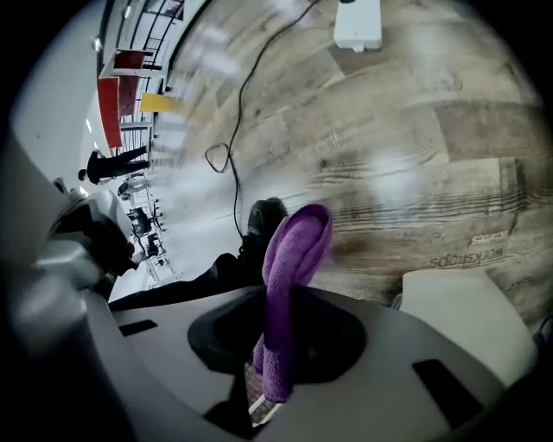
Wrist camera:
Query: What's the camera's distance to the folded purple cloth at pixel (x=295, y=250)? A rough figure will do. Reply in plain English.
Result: 10 cm.
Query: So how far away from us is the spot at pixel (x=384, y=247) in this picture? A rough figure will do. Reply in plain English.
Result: It's about 21 cm away.
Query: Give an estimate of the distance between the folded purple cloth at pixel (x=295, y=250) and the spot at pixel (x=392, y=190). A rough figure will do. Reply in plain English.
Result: Roughly 21 cm in a straight line.
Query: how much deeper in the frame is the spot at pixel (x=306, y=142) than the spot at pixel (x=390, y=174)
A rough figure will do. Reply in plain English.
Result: Just about 7 cm.
